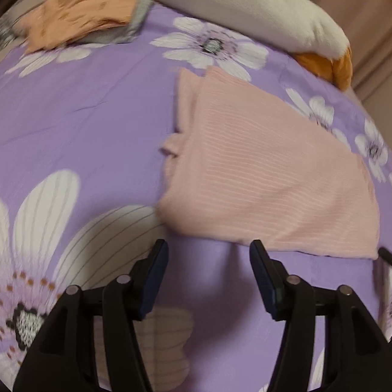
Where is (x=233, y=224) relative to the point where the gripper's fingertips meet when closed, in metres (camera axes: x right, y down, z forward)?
(0.020, -0.013, 0.017)

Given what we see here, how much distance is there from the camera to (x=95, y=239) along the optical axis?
11.4 centimetres

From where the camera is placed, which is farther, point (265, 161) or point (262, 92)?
point (262, 92)

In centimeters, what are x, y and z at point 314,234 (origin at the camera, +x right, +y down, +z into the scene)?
(12.5, 4.1, 16.5)

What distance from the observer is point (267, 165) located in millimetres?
181

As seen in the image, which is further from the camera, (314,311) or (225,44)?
(225,44)

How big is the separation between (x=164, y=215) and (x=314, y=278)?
6.26 inches

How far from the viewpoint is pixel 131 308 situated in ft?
0.209

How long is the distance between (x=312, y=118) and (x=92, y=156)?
0.394 meters

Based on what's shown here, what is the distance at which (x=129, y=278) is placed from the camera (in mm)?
77

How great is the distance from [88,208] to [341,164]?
0.362 m

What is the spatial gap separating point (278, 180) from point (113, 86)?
0.737 ft

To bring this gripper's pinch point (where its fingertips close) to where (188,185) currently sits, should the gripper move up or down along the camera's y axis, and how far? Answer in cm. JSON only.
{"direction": "up", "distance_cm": 4.4}

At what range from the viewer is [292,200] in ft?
0.577

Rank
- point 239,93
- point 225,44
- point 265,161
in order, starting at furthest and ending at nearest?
1. point 225,44
2. point 239,93
3. point 265,161

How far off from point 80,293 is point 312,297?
0.103 meters

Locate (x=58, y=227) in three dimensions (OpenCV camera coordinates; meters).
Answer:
(-0.102, 0.022, 0.107)

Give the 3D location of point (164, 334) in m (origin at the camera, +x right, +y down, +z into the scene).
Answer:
(-0.023, 0.093, 0.098)

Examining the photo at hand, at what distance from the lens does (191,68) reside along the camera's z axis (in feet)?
0.797

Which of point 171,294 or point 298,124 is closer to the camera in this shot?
point 171,294

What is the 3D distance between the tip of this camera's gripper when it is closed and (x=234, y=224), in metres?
0.030

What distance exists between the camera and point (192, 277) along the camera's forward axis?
0.401 feet

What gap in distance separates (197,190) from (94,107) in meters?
0.144

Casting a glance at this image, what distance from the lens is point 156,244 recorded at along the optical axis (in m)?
0.108

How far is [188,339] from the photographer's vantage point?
100 mm

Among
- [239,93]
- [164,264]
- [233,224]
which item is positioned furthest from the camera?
[239,93]

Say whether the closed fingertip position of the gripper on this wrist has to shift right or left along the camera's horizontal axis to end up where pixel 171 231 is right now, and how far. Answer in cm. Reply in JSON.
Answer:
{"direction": "left", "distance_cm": 2.9}
